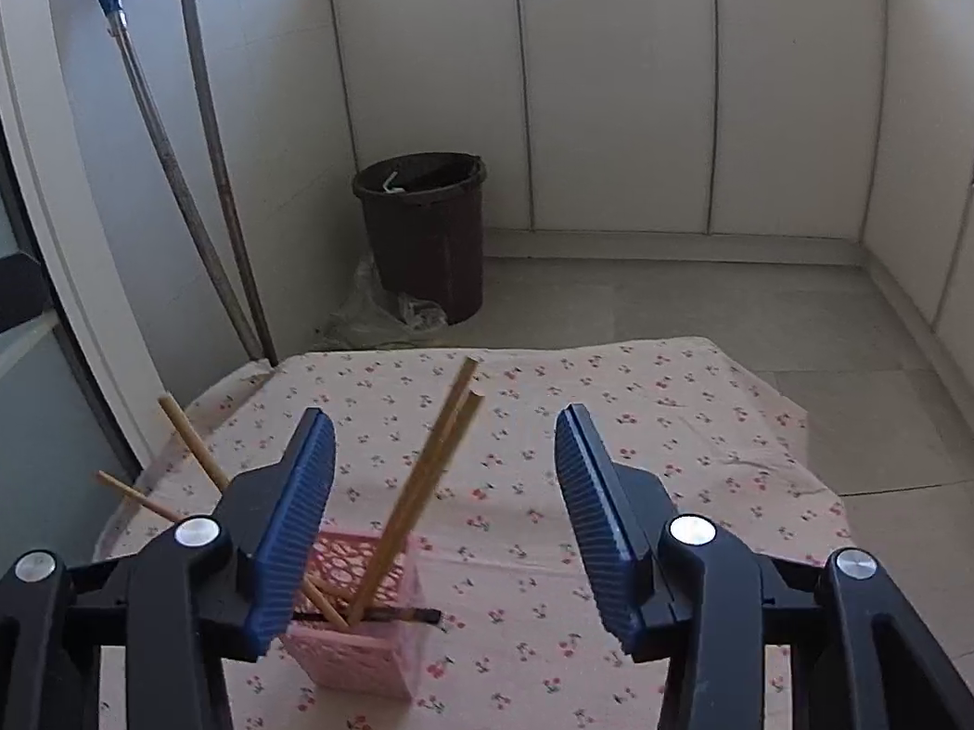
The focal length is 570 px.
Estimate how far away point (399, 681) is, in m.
0.273
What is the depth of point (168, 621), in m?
0.057
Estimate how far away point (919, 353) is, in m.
0.841
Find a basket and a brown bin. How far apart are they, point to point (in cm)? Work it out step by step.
Basket: pixel (352, 661), depth ≈ 26.7 cm
Brown bin: pixel (425, 233), depth ≈ 102.2 cm
Difference in the image plane ≈ 30.1 cm
Depth difference = 102.2 − 26.7 = 75.5 cm
Total distance = √(difference in the image plane² + depth difference²) = √(30.1² + 75.5²) = 81.3 cm
